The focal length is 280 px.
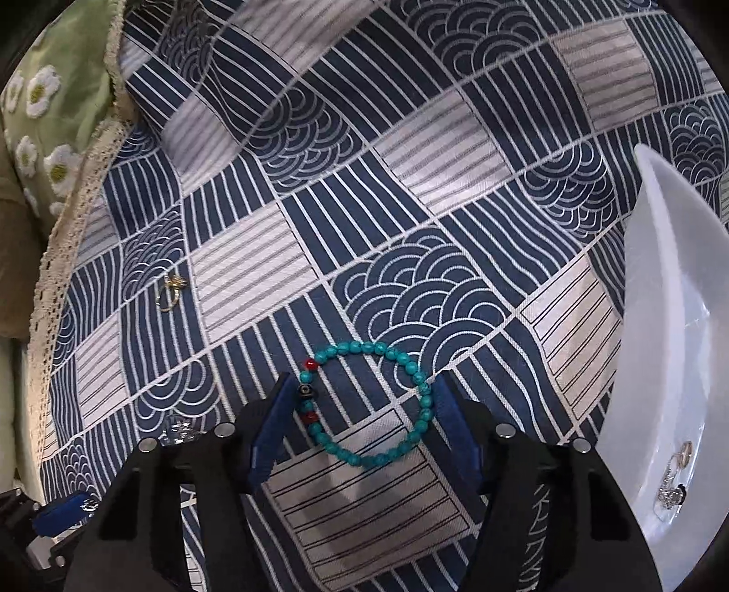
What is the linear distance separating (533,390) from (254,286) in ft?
0.519

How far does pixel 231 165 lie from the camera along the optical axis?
196 millimetres

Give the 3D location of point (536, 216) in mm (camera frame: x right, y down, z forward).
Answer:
(115, -57, 154)

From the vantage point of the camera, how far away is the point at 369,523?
0.097 meters

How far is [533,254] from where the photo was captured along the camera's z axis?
142 mm

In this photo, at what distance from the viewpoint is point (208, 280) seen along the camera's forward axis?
0.512ft

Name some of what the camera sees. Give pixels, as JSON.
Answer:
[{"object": "turquoise bracelet", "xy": [367, 405]}]

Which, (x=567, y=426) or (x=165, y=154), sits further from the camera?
(x=165, y=154)

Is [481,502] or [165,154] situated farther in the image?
[165,154]

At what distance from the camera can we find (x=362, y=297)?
0.468 ft

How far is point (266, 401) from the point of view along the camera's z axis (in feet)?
0.307

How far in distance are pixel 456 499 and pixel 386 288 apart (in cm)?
11.0

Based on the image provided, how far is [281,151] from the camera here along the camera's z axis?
187mm

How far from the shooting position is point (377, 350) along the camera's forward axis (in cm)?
12.8

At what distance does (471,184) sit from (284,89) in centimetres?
14.5

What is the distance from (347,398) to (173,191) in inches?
9.20

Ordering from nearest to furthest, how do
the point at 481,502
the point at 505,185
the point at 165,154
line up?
the point at 481,502, the point at 505,185, the point at 165,154

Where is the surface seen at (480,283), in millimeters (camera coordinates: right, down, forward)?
(62, -10, 139)
